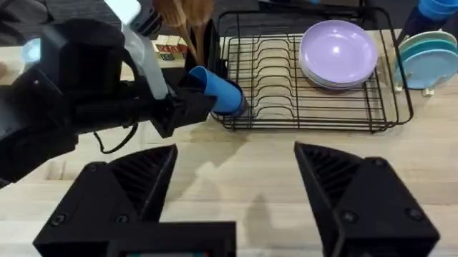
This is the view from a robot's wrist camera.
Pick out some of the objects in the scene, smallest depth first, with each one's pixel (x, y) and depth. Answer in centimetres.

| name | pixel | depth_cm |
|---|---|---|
| light blue plate | [427, 45] | 54.1 |
| wooden spoon | [172, 12] | 54.2 |
| light blue plate | [427, 67] | 56.4 |
| black utensil holder | [416, 23] | 57.6 |
| black utensil holder | [214, 63] | 59.0 |
| purple plate | [335, 51] | 62.6 |
| black wire dish rack | [259, 52] | 70.3 |

